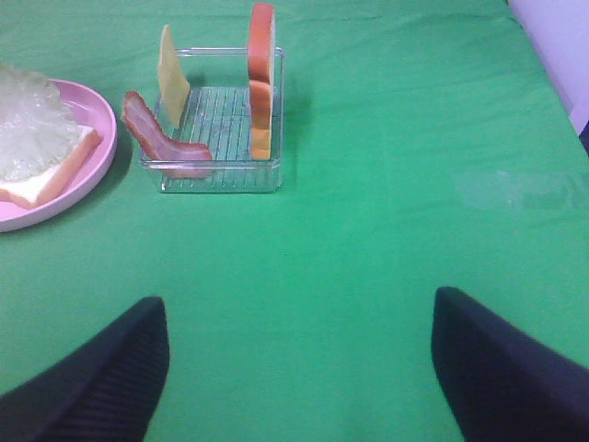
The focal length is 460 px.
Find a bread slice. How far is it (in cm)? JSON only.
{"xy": [35, 191], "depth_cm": 43.6}
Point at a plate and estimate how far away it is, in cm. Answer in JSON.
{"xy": [90, 110], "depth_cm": 52.2}
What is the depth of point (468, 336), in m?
0.10
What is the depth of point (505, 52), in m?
0.62
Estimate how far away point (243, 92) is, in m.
0.57
